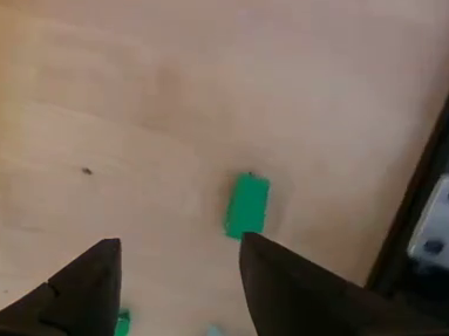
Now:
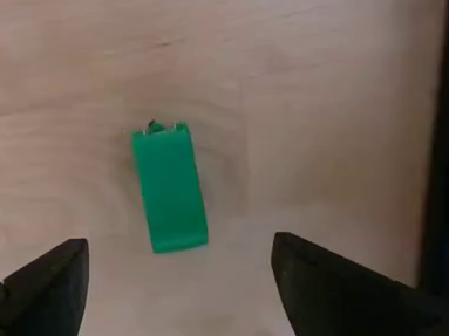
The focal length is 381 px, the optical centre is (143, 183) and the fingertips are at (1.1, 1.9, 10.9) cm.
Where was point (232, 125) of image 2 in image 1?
[289, 191]
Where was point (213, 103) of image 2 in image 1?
[285, 176]
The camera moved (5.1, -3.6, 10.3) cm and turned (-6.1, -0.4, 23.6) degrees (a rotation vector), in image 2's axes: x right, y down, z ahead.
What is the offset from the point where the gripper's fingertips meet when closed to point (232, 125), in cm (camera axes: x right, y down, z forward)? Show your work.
In image 1: (289, 191)
Lens distortion: small
With the camera's turn undone = (289, 191) rotated by (6.1, 0.4, -23.6) degrees = (276, 91)
Shift in x = 276 - 232 = 44 px
Pixels from centre = 276 - 143 = 133 px
Depth = (focal length · move right - pixels from centre · move ahead) / shift = (381 · 5.1 - 133 · 10.3) / 44 = (1943.1 - 1369.9) / 44 = 573.2 / 44 = 13.0 cm
Right of the camera = (x - centre x) · depth / focal length = (232 - 143) · 13.0 / 381 = 3.0 cm
Down from the camera = (y - centre y) · depth / focal length = (125 - 183) · 13.0 / 381 = -2.0 cm
Offset = (right, down, depth) - fingertips = (3.0, -2.0, 13.0) - (1.1, 1.9, 10.9) = (1.9, -3.9, 2.1) cm
Between the fingers? no
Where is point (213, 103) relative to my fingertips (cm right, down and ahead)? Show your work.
In image 1: (285, 176)
Lens distortion: small
With the camera's turn undone = (285, 176) rotated by (6.1, 0.4, -23.6) degrees = (267, 78)
Shift in x = 267 - 213 = 54 px
Pixels from centre = 267 - 143 = 124 px
Depth = (focal length · move right - pixels from centre · move ahead) / shift = (381 · 5.1 - 124 · 10.3) / 54 = (1943.1 - 1277.2) / 54 = 665.9 / 54 = 12.3 cm
Right of the camera = (x - centre x) · depth / focal length = (213 - 143) · 12.3 / 381 = 2.3 cm
Down from the camera = (y - centre y) · depth / focal length = (103 - 183) · 12.3 / 381 = -2.6 cm
Offset = (right, down, depth) - fingertips = (2.3, -2.6, 12.3) - (1.1, 1.9, 10.9) = (1.2, -4.5, 1.4) cm
Between the fingers? no
